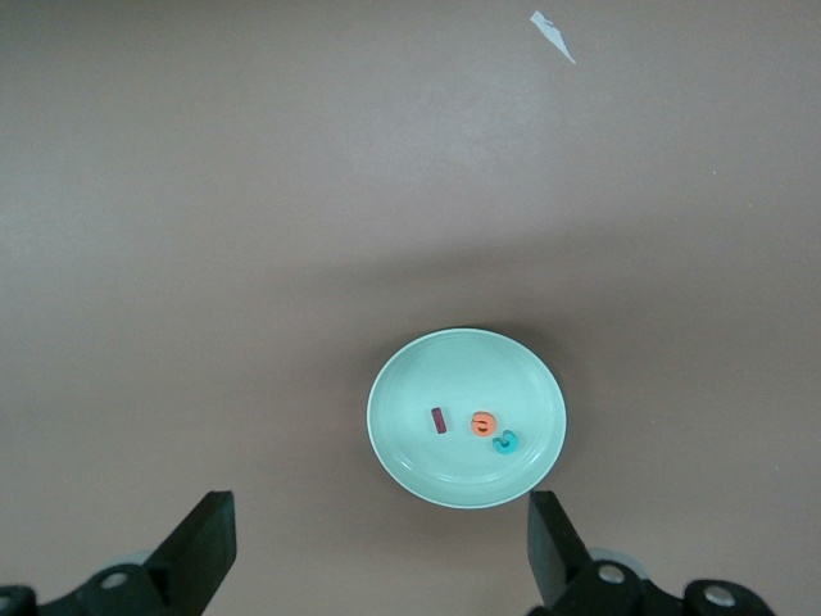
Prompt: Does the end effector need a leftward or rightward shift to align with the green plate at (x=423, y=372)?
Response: Hmm, right.

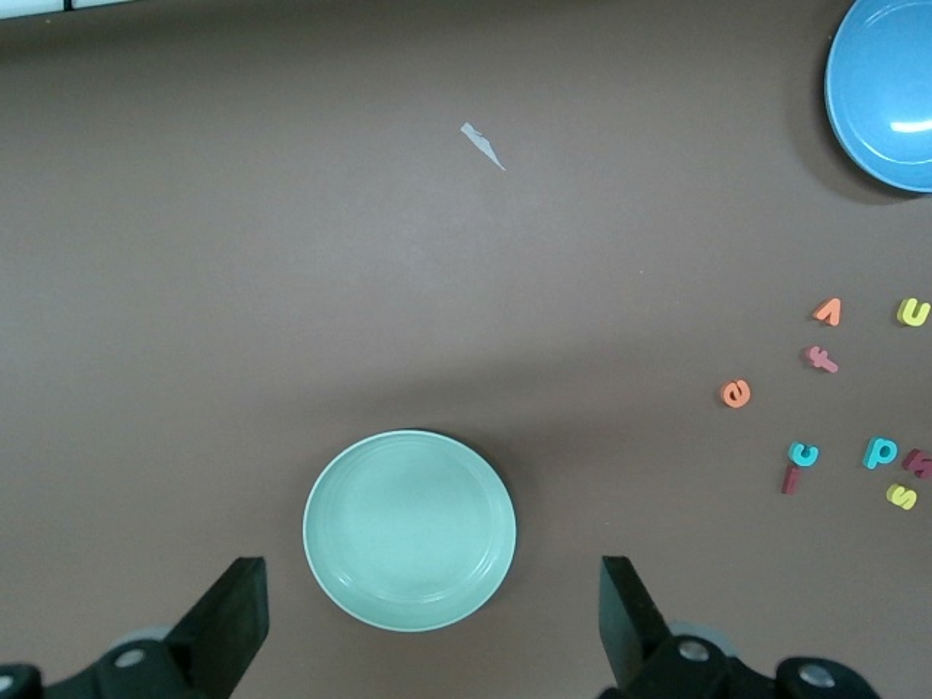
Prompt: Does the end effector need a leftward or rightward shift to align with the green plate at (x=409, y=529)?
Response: Hmm, left.

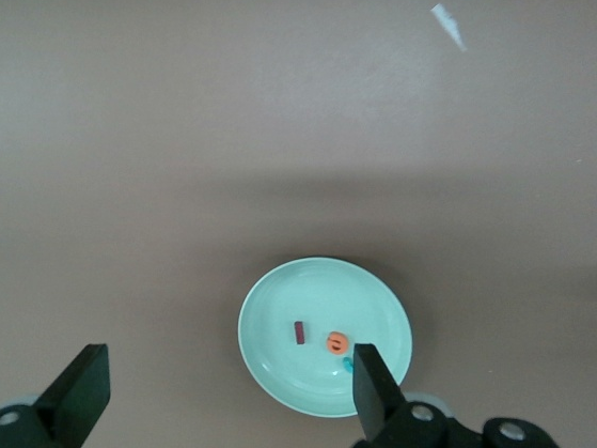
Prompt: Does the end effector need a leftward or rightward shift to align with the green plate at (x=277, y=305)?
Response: Hmm, right.

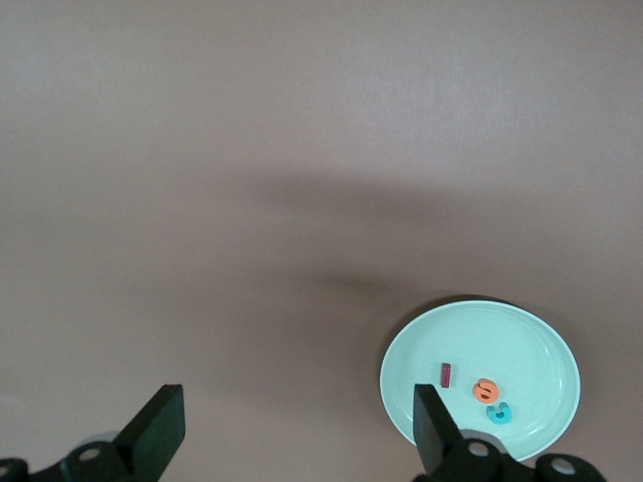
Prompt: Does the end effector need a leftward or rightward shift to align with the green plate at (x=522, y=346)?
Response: Hmm, right.

